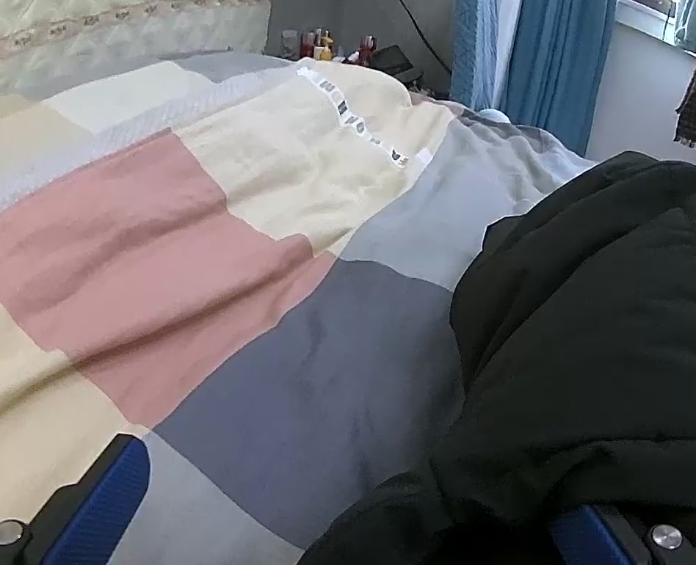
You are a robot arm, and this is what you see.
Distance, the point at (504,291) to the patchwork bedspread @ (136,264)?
20.5 centimetres
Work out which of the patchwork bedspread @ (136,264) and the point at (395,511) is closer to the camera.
The point at (395,511)
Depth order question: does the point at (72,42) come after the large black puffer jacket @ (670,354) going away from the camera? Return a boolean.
True
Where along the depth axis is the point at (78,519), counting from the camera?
6.6 centimetres
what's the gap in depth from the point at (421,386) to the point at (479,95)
62.4 centimetres
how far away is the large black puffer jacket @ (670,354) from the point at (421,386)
14.2 centimetres
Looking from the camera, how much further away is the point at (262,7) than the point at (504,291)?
59.1 centimetres
